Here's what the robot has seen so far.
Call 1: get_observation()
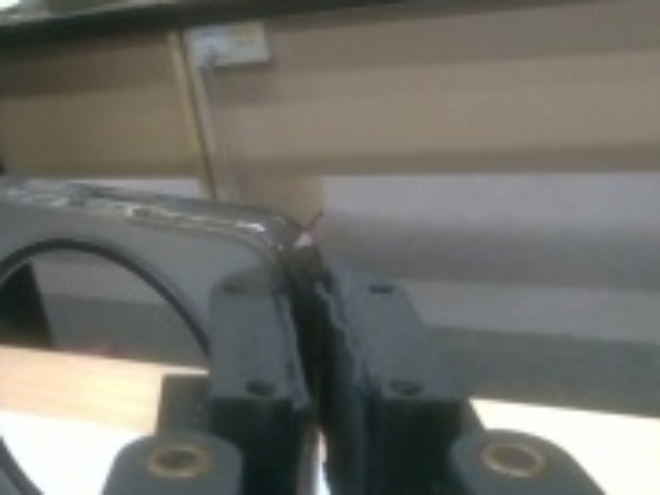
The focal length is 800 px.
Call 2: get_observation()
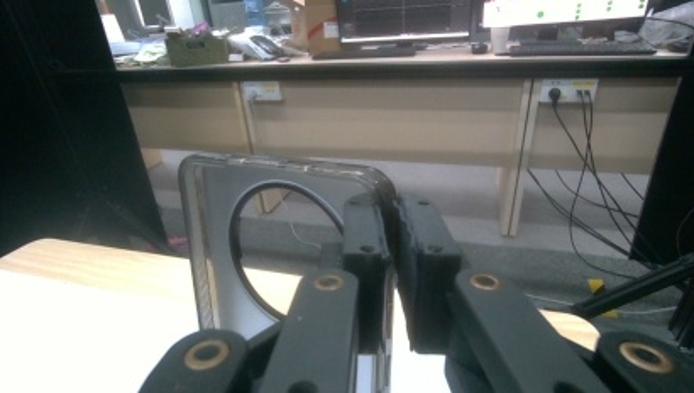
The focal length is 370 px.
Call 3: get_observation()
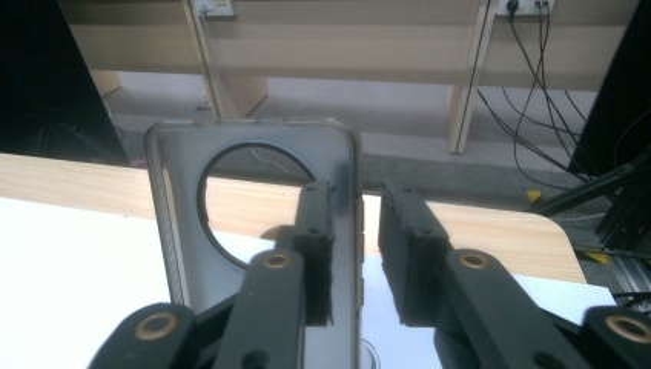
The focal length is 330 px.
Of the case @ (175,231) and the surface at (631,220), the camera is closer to the case @ (175,231).
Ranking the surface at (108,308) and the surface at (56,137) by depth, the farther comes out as the surface at (56,137).
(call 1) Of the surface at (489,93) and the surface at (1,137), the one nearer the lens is the surface at (489,93).
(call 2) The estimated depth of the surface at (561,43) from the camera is 1.45 m.
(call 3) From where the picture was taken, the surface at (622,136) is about 1.02 m away.
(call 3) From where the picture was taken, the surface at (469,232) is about 0.29 m away.
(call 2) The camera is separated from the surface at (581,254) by 1.48 m.
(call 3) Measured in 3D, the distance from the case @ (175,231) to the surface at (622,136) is 1.32 m.
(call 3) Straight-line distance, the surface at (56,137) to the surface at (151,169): 1.59 m.
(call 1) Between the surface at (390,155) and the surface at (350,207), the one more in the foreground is the surface at (390,155).
